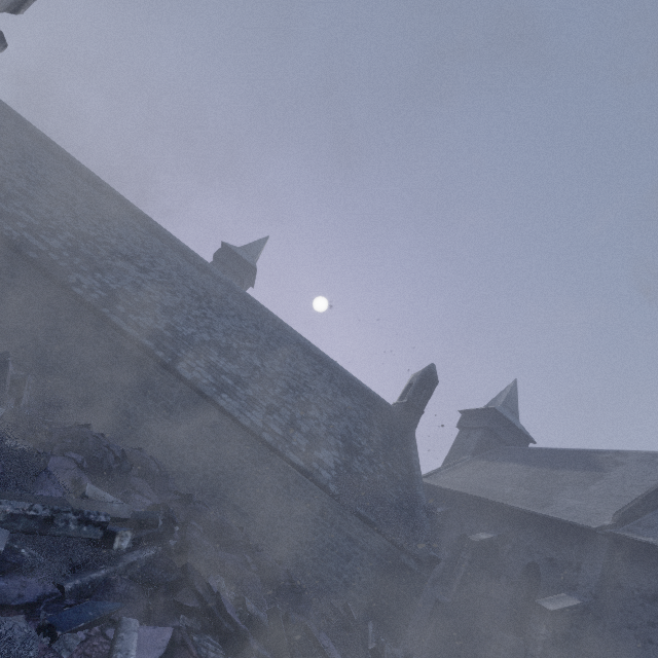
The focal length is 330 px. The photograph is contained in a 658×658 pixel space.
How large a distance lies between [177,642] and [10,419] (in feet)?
17.1

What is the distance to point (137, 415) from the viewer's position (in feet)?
36.3

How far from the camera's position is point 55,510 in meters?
3.95

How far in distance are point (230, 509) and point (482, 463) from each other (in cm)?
1882

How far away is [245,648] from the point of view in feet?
14.9

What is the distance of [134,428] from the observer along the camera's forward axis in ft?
35.9

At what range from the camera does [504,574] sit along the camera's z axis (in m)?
13.8

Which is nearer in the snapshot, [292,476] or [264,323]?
[292,476]

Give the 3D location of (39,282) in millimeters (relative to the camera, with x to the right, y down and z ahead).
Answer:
(-10123, -1636, 11508)

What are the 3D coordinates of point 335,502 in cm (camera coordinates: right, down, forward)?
(24, 627, 1191)

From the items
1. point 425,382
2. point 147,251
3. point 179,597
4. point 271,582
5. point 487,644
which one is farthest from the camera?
point 425,382

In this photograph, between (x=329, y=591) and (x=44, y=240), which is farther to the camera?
(x=44, y=240)

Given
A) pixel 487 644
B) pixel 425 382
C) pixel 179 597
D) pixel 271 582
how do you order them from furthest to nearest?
pixel 425 382 > pixel 487 644 > pixel 271 582 > pixel 179 597

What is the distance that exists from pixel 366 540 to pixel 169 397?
8.65 meters

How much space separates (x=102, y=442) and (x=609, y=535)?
52.8 ft

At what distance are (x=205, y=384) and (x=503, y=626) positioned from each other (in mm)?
14579

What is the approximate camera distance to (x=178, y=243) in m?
19.8

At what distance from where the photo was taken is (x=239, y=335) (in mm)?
15844

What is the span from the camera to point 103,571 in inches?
159

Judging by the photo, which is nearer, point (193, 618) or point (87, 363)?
point (193, 618)

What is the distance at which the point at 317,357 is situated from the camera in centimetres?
1941

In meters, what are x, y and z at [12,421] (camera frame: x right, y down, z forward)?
(-5.63, 1.64, 5.86)

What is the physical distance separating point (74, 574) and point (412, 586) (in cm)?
1130
